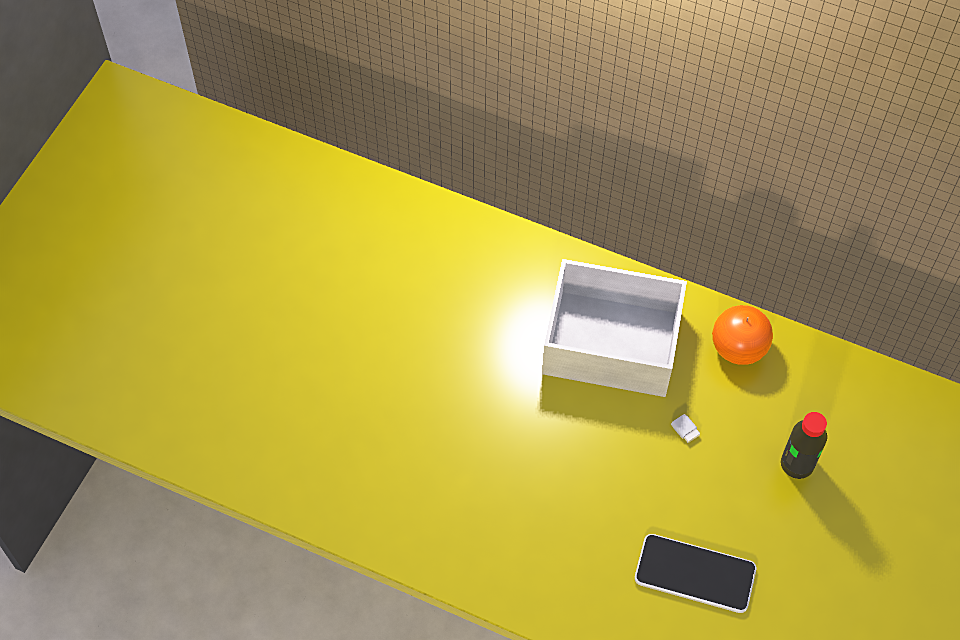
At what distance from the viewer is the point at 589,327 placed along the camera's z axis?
7.412 feet

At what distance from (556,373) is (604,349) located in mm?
81

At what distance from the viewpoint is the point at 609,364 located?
216.1 centimetres

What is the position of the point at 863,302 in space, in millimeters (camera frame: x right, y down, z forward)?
(616, -28, 2554)

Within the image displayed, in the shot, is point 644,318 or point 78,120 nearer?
point 644,318

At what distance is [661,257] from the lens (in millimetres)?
2699

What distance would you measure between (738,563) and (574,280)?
1.512ft

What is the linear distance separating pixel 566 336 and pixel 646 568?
362mm

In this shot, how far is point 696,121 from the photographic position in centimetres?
235.9

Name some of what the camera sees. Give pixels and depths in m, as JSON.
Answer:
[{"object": "plug", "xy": [685, 428], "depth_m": 2.172}, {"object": "bottle", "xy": [805, 446], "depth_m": 2.069}]

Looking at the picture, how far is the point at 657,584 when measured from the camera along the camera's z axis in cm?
206.4

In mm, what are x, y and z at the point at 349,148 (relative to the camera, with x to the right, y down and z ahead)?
(-233, -307, 2841)

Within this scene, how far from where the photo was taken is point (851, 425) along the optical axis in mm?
2188

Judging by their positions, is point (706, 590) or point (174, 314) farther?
point (174, 314)

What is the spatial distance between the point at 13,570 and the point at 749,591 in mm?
1496

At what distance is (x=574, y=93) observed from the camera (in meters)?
2.429

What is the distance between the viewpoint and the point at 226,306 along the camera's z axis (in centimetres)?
227.6
